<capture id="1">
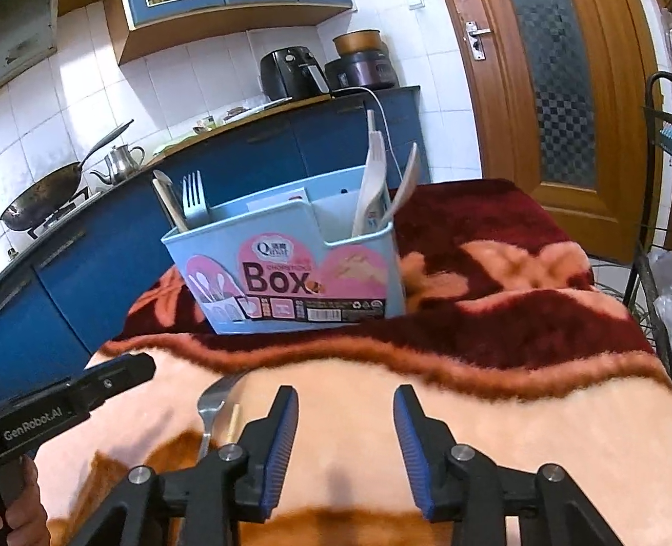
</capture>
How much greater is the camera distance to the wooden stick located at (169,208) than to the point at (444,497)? Around 20.4 cm
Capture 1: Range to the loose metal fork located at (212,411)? Around 18.1 cm
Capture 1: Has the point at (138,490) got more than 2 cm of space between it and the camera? Yep
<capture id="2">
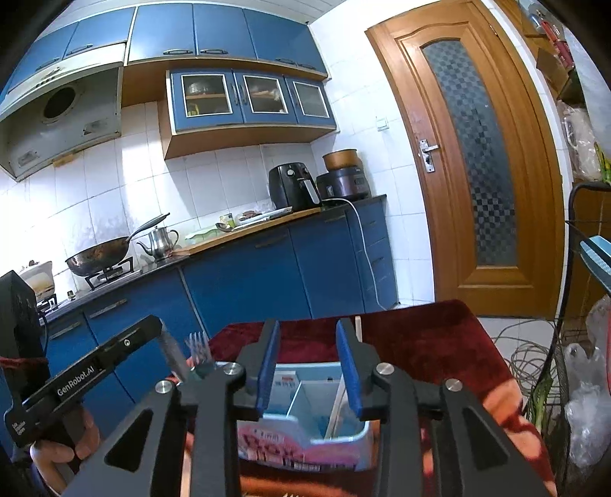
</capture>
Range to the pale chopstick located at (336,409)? Around 18.0 cm
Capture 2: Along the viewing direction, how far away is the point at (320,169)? Around 169.0 cm
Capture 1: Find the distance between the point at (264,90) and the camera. Around 117.9 cm
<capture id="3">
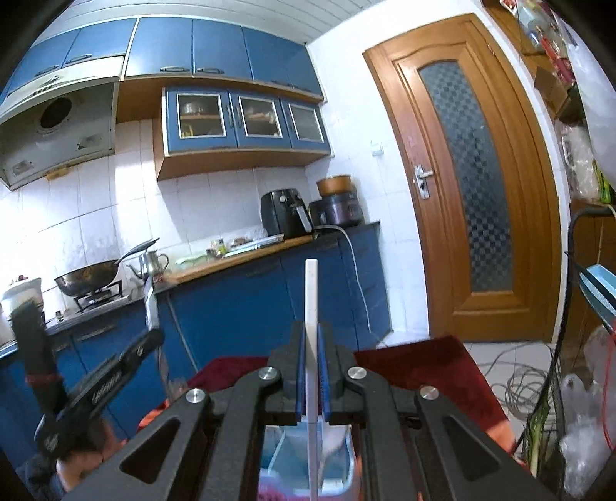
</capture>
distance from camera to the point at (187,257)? Around 105.4 cm
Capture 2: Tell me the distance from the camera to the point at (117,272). Around 71.6 cm
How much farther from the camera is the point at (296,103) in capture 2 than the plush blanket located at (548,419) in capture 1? 105.6 cm
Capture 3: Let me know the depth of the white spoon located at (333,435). Around 15.7 cm
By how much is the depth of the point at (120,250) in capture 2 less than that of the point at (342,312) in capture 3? 51.9 cm
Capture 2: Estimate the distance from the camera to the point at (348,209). Around 119.0 cm
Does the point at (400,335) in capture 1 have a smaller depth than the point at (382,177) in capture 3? Yep
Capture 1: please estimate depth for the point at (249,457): Around 7.3 cm
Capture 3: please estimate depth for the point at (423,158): Around 102.8 cm
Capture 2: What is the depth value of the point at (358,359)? Around 8.8 cm
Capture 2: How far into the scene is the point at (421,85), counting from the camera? Around 84.9 cm
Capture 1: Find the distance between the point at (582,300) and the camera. Around 18.4 cm
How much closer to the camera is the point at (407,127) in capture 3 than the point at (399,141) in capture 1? 29.5 cm
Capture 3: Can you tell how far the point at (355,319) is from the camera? Around 128.2 cm
